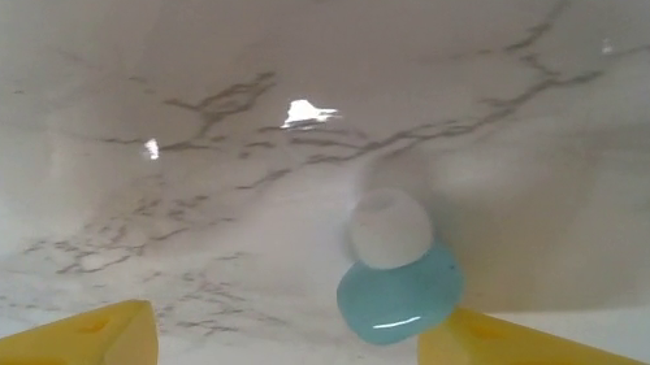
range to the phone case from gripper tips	no phone case visible
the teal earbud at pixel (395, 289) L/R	right
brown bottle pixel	can't see any brown bottle
